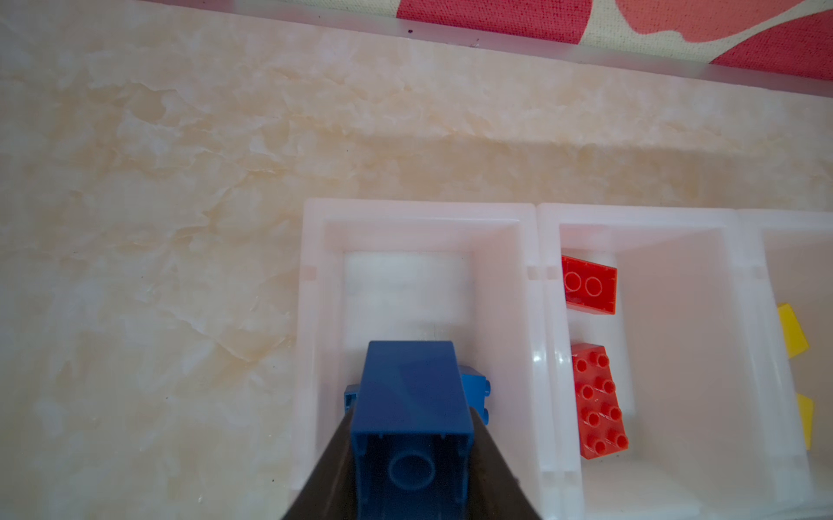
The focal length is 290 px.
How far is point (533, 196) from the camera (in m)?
0.243
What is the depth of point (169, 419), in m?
0.190
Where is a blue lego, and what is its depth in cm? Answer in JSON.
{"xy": [412, 428], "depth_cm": 7.5}
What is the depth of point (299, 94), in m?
0.238
